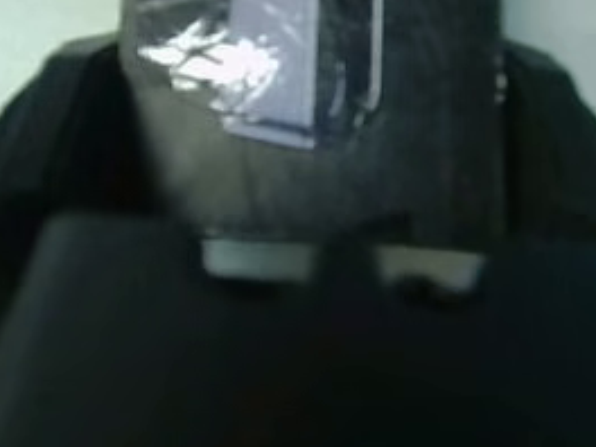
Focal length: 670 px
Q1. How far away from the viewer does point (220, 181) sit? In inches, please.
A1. 3.7

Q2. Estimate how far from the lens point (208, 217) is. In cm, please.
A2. 9.4

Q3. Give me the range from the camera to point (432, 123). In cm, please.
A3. 9.1

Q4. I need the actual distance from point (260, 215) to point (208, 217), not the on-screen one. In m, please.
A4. 0.007

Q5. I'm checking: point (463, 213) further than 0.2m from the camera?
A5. no

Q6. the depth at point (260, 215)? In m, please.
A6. 0.092

